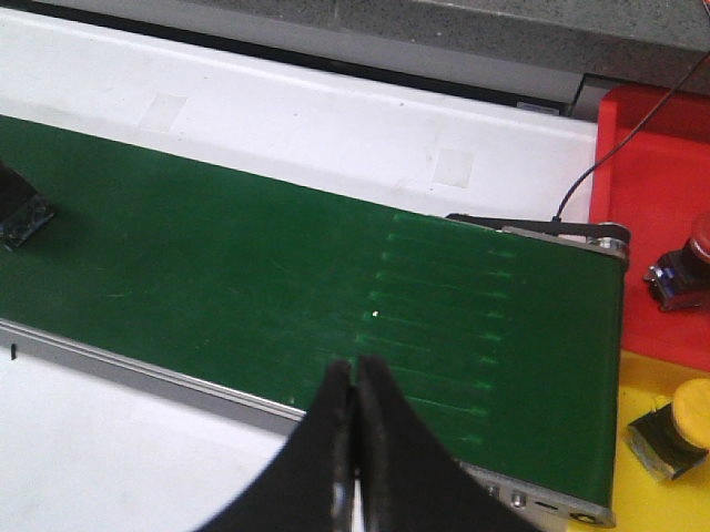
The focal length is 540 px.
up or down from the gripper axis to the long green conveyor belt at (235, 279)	down
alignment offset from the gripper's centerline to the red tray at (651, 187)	24.4 centimeters right, 3.5 centimeters down
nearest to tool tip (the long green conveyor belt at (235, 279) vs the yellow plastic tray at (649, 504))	the long green conveyor belt
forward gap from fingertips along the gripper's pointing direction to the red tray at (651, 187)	33.6 centimeters
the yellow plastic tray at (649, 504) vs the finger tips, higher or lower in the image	lower
